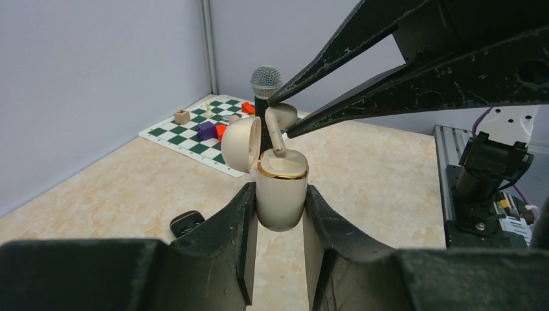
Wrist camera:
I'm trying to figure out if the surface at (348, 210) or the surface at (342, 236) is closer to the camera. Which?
The surface at (342, 236).
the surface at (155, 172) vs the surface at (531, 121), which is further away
The surface at (155, 172).
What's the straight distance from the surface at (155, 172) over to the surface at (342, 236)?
578 mm.
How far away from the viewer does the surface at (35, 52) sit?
491 mm.
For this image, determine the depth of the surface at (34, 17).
480 mm.
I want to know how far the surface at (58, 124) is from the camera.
551 mm.
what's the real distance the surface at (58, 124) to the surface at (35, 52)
134 mm.
